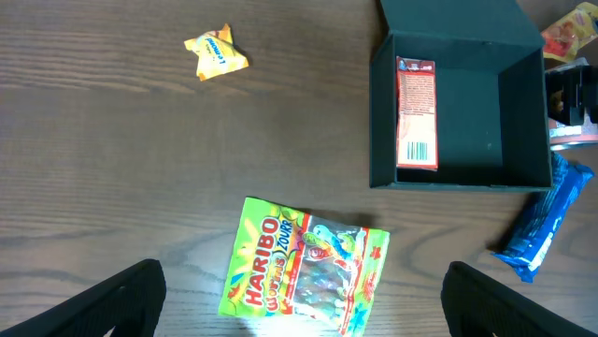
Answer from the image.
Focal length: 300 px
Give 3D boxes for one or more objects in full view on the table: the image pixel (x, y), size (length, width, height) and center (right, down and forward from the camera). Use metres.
- small yellow candy packet: [215, 51]; [0.075, 0.063, 0.038]; [-0.110, -0.151, 0.400] m

